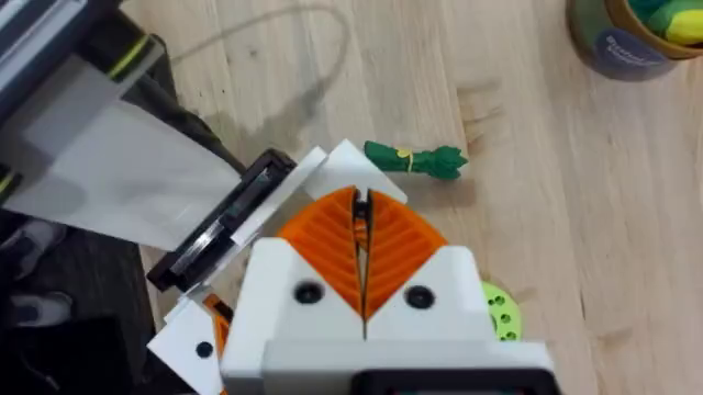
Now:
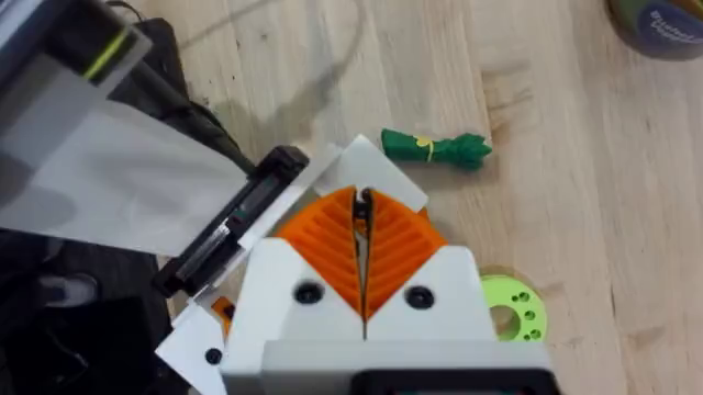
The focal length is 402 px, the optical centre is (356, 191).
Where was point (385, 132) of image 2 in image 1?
[367, 143]
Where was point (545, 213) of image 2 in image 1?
[518, 221]
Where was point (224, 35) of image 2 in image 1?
[215, 51]
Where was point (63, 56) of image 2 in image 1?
[92, 56]
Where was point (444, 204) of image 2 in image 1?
[423, 213]
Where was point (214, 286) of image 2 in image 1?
[205, 284]
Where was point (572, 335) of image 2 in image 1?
[546, 337]
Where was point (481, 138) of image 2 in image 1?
[458, 150]
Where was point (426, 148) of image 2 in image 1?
[406, 159]
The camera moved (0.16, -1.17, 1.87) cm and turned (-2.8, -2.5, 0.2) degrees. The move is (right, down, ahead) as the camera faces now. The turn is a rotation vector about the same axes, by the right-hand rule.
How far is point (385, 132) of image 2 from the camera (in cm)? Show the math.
Same point in image 1: (367, 143)
Lens distortion: small
Without the rotation = (367, 143) rotated by (2.8, 2.5, -0.2) degrees = (385, 123)
Parallax in y = 123 - 132 = -9 px, too small to triangulate
Depth by eye ≈ 39.3 cm
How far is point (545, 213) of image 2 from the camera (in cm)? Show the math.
Same point in image 1: (518, 221)
Lens distortion: small
Without the rotation = (518, 221) rotated by (2.8, 2.5, -0.2) degrees = (538, 201)
Parallax in y = 201 - 213 = -12 px
Pixels from centre = 201 - 191 = 10 px
Depth = (focal length × move down - pixels from centre × move ahead) / parallax = (402 × (-1.17) - 10 × 1.87) / (-12) = (-470.34 - 18.7) / (-12) = -489.04 / (-12) = 40.8 cm
